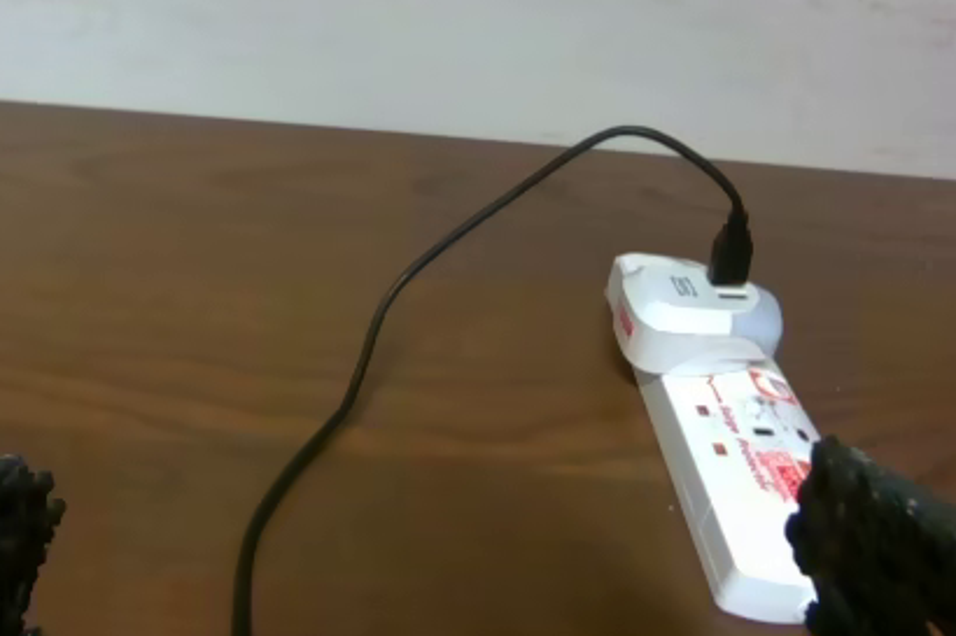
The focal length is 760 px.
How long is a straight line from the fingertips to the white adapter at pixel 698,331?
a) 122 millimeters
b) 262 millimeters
b
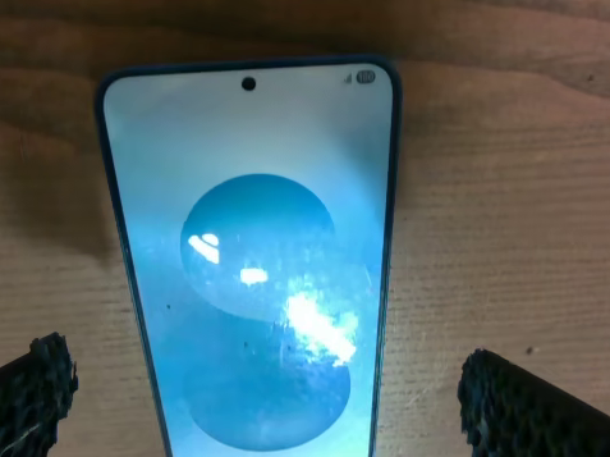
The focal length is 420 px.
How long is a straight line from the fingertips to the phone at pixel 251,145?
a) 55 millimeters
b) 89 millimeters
a
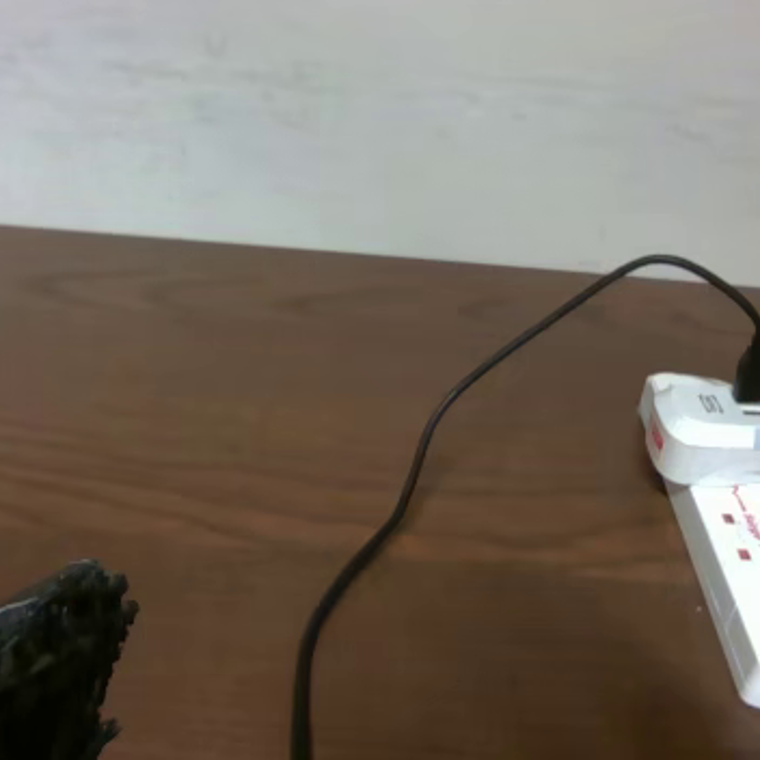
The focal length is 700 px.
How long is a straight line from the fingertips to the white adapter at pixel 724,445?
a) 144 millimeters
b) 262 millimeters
b
